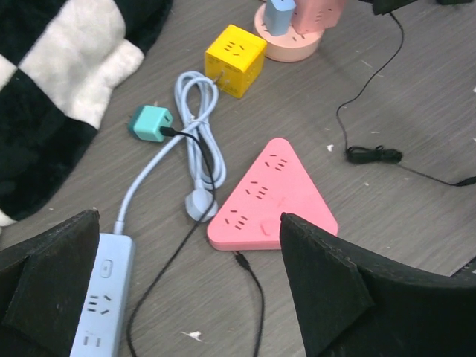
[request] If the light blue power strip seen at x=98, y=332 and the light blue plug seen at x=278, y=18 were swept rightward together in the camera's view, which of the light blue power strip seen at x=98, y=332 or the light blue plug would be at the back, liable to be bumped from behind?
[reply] the light blue power strip
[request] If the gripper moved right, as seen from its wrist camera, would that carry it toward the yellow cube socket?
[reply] yes
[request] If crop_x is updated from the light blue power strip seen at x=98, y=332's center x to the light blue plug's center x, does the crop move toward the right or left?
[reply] right
